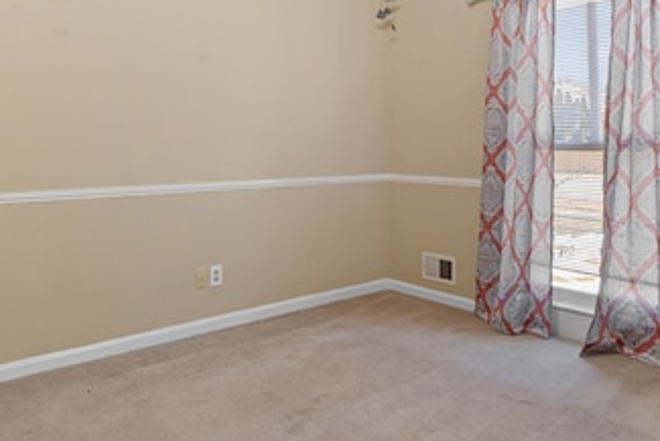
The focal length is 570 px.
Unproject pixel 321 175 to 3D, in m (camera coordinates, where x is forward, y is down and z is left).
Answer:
(3.90, -0.32, 0.05)

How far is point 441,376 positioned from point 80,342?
5.90 feet

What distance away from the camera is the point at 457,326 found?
351cm

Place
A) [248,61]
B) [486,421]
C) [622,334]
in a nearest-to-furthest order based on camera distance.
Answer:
[486,421]
[622,334]
[248,61]

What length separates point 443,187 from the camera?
390 cm

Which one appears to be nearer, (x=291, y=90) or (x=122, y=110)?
(x=122, y=110)

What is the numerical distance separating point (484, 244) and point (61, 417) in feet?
7.88

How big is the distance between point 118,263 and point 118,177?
447 millimetres

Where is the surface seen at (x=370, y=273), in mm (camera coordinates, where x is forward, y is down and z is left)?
(4244, 365, -308)

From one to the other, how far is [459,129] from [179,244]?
191 cm

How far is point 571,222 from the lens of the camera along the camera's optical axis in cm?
326

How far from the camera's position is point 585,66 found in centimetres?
304

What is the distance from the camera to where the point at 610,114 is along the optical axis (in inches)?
112

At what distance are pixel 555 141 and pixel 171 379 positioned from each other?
2.39 m

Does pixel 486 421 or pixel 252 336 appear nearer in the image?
pixel 486 421

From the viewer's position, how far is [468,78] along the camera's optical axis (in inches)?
143

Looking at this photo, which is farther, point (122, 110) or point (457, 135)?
point (457, 135)

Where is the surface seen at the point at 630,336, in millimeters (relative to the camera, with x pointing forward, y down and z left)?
(2901, 571, -1522)

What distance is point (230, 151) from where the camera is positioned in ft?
11.3

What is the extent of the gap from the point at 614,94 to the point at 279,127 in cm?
197

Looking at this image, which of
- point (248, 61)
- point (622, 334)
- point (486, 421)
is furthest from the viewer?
point (248, 61)

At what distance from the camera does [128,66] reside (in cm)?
302

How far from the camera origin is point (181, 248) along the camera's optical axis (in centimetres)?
332
